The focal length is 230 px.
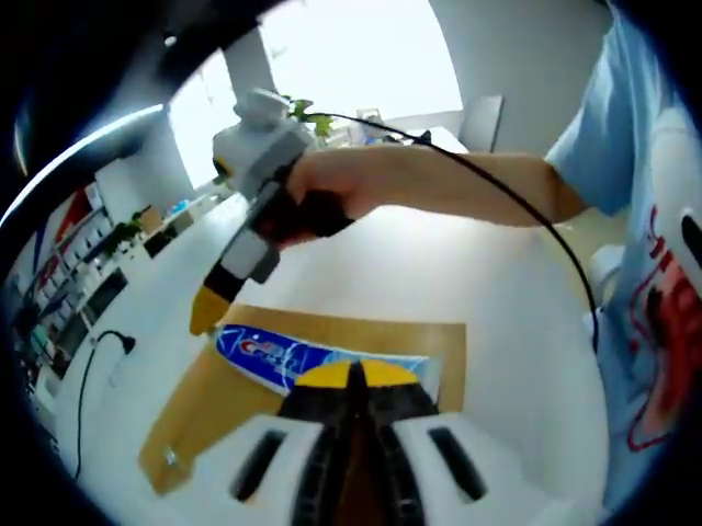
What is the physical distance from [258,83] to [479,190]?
2.842 m

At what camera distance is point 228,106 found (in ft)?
6.906

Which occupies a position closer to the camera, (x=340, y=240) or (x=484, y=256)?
(x=484, y=256)

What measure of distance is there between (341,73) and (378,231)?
2.245 meters

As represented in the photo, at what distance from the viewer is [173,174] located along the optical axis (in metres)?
3.042

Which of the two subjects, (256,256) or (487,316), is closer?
(256,256)

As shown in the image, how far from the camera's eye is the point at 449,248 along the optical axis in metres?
0.243

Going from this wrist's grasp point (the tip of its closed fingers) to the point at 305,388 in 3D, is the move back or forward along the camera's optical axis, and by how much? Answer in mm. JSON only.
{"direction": "back", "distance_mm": 42}

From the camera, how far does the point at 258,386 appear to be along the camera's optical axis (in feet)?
0.416

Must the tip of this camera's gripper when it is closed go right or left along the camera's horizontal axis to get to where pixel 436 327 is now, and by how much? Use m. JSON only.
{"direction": "right", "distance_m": 0.051}

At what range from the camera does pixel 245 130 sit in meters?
0.130

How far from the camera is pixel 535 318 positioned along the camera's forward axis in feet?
0.454

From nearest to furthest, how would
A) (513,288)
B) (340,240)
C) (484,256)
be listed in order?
(513,288)
(484,256)
(340,240)

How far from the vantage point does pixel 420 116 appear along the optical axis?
1796 millimetres

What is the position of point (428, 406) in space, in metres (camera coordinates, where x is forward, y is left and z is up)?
(0.070, -0.026, -0.054)

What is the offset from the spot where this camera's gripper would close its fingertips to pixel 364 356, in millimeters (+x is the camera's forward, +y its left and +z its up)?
(1, -6, -5)

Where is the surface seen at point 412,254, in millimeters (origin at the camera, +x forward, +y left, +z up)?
(252, -61, 7)

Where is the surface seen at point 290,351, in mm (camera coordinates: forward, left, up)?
(138, 45, -59)

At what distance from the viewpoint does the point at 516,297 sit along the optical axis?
0.531ft

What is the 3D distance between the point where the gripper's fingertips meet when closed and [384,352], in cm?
2.0

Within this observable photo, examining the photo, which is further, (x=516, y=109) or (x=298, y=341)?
(x=516, y=109)

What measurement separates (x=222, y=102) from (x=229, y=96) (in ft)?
0.534

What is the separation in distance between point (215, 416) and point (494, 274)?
261 mm

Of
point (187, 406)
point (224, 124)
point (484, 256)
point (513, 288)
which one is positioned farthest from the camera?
point (224, 124)

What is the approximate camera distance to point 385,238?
0.297 meters

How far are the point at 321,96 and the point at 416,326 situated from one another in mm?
2466

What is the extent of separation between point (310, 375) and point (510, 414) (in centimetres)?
12.0
